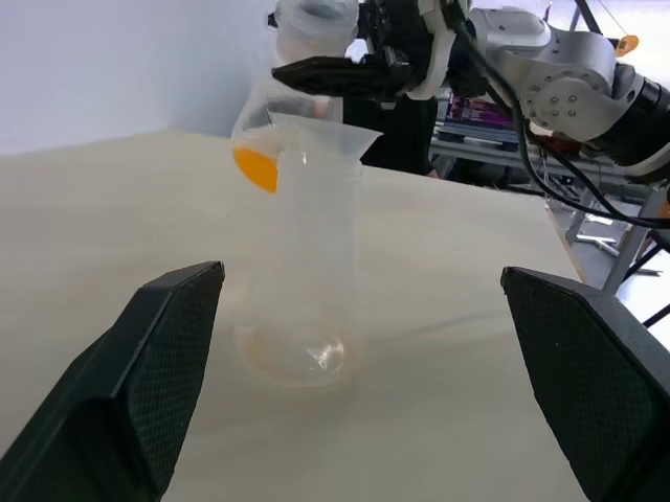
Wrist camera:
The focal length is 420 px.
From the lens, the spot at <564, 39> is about 28.2 centimeters away.
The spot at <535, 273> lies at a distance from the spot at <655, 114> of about 28.2 centimeters.
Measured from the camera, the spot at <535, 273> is 9.1 centimeters away.
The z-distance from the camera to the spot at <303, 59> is 25.1 centimeters.
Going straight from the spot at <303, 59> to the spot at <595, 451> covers 24.7 centimeters.
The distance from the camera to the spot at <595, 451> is 6.7 centimeters.
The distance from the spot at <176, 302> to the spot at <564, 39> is 32.2 centimeters.
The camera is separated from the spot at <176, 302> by 7.3 centimeters.
